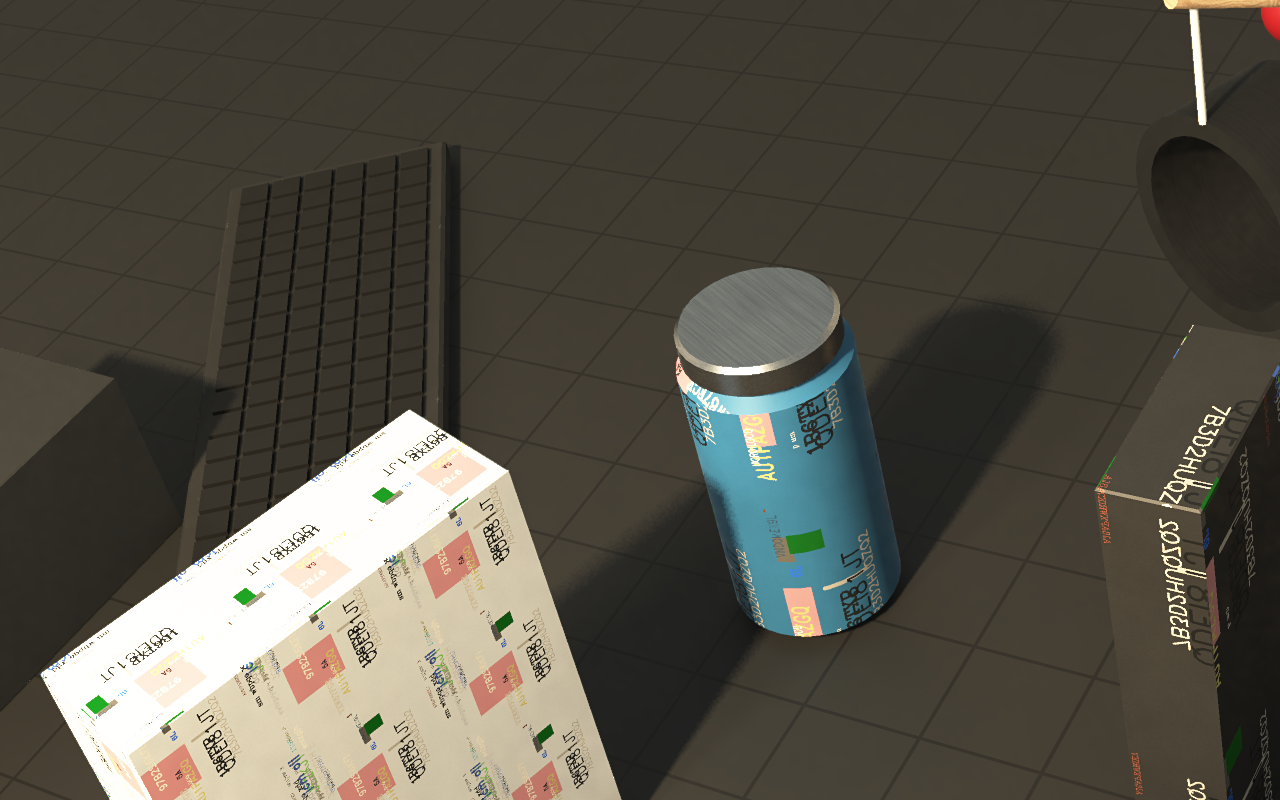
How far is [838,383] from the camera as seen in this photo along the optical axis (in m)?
0.91

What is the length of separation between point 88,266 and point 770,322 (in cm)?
57.1

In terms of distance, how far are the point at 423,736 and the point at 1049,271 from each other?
1.506 feet

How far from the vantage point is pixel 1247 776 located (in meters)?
0.83

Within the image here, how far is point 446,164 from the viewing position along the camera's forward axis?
132.4 centimetres

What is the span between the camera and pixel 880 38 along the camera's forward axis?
4.413ft

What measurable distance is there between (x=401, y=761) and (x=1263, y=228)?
407 millimetres

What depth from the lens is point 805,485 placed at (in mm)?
929

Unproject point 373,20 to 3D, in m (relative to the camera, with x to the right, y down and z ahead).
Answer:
(-0.172, -0.245, 1.497)

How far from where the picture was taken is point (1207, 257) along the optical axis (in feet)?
3.06

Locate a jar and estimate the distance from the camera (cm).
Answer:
[787, 450], 91.6 cm

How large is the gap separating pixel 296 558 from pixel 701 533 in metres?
0.30

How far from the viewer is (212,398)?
119.5 centimetres

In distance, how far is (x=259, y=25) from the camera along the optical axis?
5.008ft

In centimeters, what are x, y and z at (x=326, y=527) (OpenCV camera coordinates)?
(-10.9, 4.4, 80.8)

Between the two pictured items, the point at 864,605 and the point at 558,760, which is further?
the point at 864,605

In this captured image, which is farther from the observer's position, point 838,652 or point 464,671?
point 838,652

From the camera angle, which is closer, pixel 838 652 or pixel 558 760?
pixel 558 760
